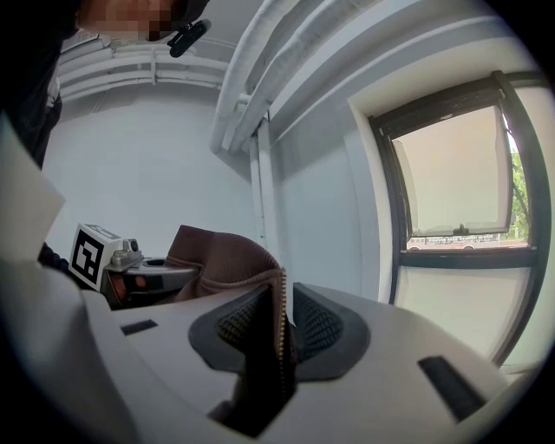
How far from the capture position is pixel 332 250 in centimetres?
74.5

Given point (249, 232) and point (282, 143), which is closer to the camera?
point (282, 143)

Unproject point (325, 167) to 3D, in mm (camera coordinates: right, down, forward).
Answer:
(276, -314, 724)

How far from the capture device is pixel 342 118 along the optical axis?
22.31 inches

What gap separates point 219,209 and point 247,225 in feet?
1.05

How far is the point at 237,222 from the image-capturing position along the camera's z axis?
1.27 meters

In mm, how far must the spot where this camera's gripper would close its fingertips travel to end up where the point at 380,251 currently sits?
618

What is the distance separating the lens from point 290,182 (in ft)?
3.36

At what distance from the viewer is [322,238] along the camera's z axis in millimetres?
808

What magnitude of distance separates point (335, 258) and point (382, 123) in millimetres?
903

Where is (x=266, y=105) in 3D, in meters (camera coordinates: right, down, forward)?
(-0.081, -0.754, 0.694)

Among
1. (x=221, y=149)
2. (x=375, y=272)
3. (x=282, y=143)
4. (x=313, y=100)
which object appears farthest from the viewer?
(x=221, y=149)

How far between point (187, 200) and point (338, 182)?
3.979ft

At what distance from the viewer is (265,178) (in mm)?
927

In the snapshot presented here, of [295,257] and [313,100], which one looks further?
[295,257]

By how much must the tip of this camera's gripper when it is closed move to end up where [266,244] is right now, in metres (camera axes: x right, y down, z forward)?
(-0.086, 0.129, 0.862)

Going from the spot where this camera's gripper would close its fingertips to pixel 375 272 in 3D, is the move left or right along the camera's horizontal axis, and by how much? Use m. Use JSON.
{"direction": "right", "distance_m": 0.464}

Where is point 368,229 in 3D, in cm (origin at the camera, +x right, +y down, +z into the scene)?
(41.9, 4.0, 54.3)

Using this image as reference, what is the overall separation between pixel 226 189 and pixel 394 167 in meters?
1.36

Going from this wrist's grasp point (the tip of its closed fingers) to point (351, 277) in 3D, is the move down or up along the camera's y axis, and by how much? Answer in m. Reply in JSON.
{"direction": "down", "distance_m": 0.263}

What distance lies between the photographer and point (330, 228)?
2.436 ft

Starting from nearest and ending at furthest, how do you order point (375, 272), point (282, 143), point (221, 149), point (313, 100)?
point (375, 272)
point (313, 100)
point (282, 143)
point (221, 149)

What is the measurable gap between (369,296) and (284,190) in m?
0.97

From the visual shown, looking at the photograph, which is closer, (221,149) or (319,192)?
(319,192)

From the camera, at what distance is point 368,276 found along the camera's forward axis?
0.55 metres

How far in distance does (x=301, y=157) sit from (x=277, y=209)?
0.52 m

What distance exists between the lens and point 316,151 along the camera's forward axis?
760mm
